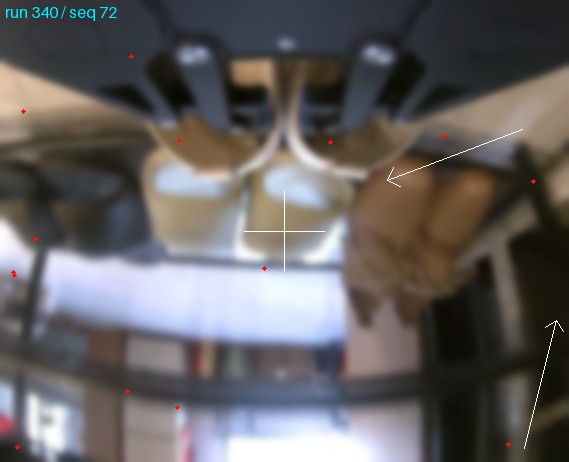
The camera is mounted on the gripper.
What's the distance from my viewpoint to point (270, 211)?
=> 29.3 cm
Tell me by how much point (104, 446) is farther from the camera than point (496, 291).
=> 129.1 cm
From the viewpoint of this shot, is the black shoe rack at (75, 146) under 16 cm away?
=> nope
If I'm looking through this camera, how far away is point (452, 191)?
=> 29.1 cm
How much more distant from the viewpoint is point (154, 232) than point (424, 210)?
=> 4.7 cm
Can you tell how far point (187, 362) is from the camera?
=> 248.2 cm
